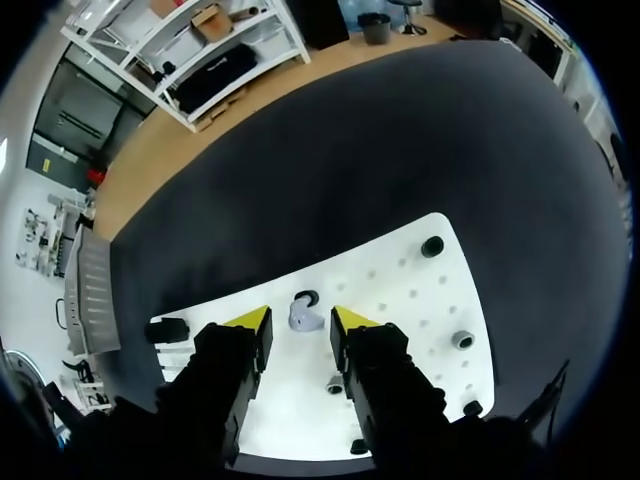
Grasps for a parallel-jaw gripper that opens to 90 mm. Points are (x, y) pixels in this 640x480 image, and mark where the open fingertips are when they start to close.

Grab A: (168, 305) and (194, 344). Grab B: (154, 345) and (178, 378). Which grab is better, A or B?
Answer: A

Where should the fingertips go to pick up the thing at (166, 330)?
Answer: [[167, 307], [177, 353]]

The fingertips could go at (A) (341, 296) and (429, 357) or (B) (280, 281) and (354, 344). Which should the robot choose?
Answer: B

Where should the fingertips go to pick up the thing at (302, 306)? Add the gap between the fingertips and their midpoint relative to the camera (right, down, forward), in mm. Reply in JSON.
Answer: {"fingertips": [[303, 281], [328, 344]], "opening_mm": 42, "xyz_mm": [5, 48, 120]}

